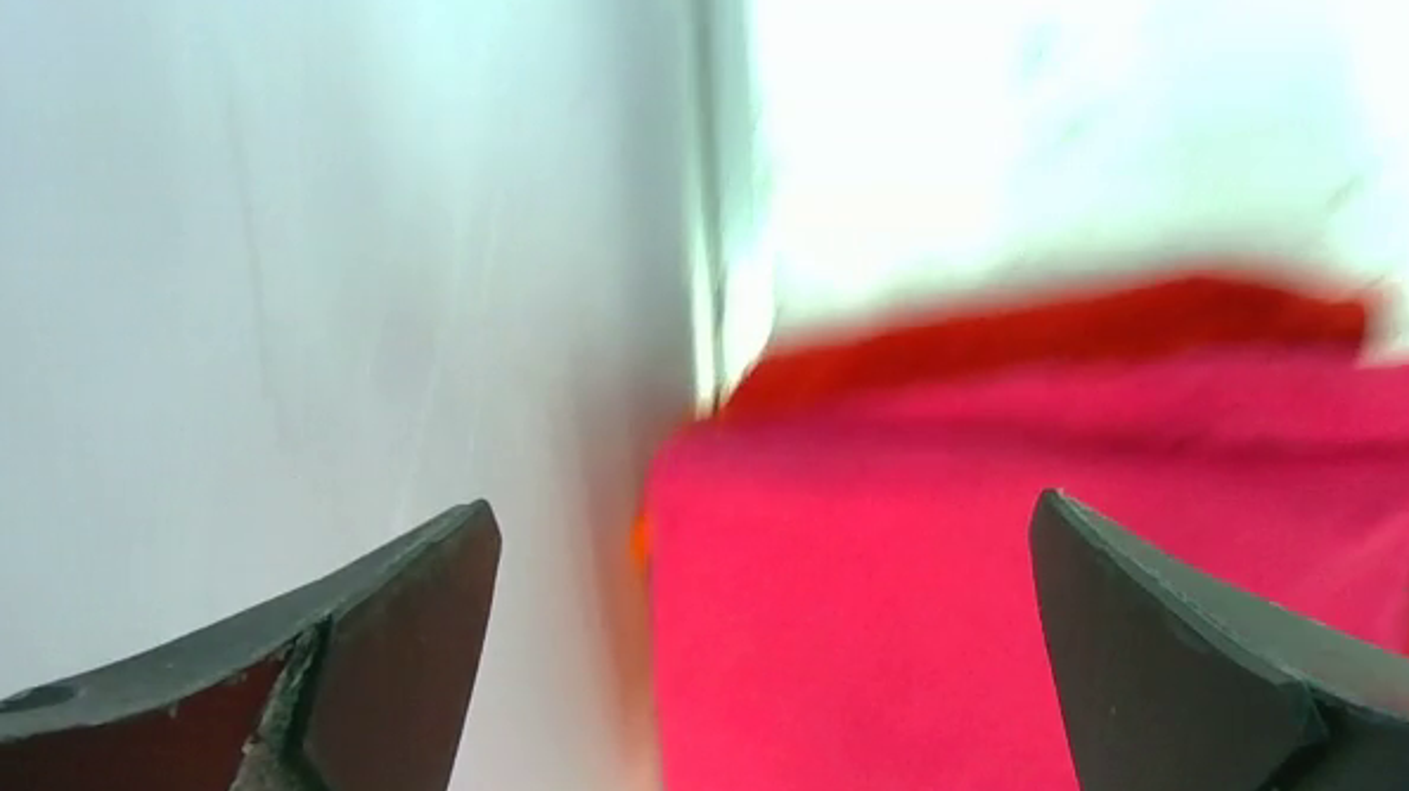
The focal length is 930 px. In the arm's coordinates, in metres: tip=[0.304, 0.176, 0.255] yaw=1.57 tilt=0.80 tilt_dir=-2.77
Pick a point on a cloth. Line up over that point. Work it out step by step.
Cloth: pixel (860, 728)
Spot straight below the gripper: (954, 385)
Offset right in the picture ≈ -0.028 m
Offset up in the picture ≈ -0.121 m
Picture right, in the arm's axes = (cos(yaw), sin(yaw)) = (cos(1.57), sin(1.57)) = (0.001, 1.000)
Picture up, in the arm's axes = (-sin(yaw), cos(yaw)) = (-1.000, 0.001)
Move = offset right × picture right + offset up × picture up = -0.028 × (0.001, 1.000) + (-0.121) × (-1.000, 0.001) = (0.121, -0.028) m
New position = tip + move = (0.304, 0.176) + (0.121, -0.028) = (0.425, 0.148) m
Length of the move = √(0.121² + (-0.028)²) = 0.124 m
Already lined up (within 0.02 m)? 0.124 ≥ 0.02, so no
